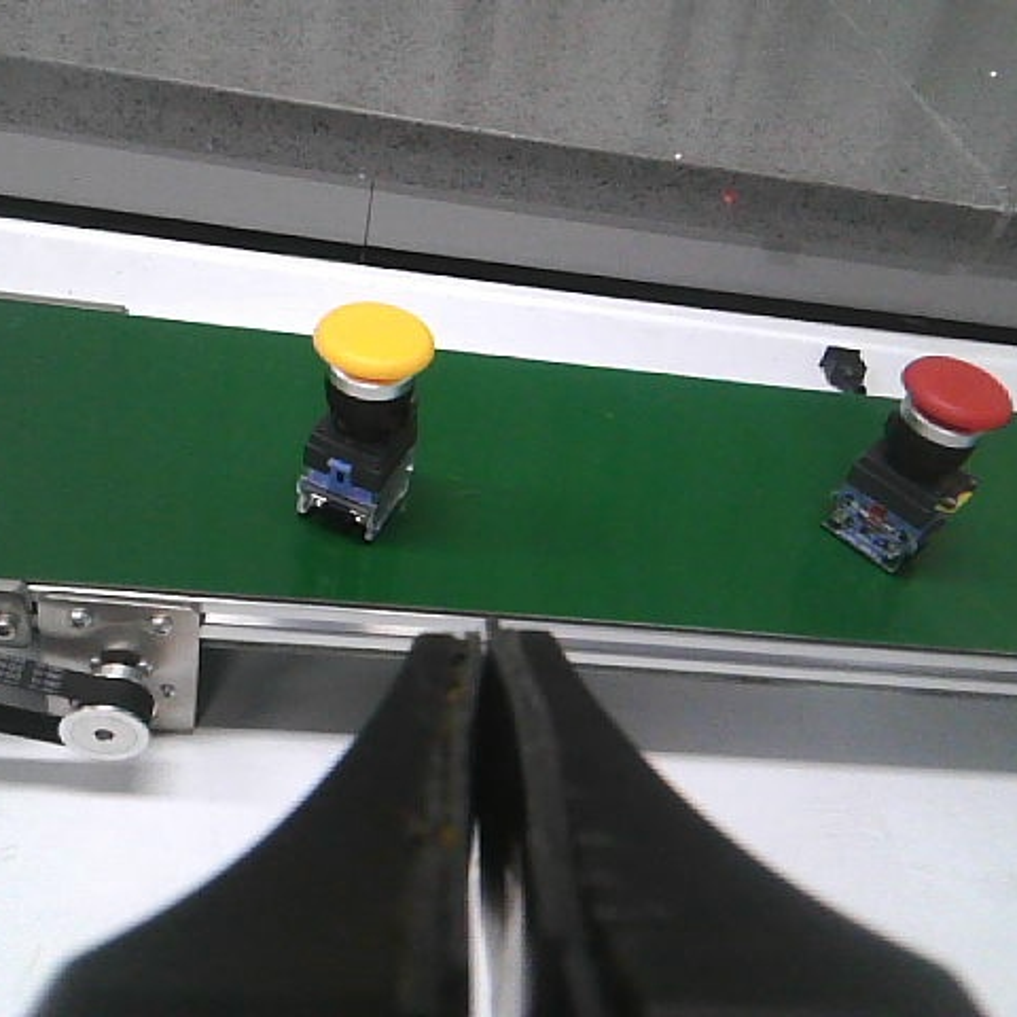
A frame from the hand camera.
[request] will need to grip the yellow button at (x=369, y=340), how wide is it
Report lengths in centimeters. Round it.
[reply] 4 centimeters
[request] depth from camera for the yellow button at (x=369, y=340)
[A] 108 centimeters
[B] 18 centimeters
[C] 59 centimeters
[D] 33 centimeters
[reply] D
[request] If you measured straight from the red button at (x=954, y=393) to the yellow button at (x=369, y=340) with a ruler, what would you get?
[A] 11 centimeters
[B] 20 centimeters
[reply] B
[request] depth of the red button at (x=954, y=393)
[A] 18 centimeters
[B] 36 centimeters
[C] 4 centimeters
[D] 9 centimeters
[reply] B
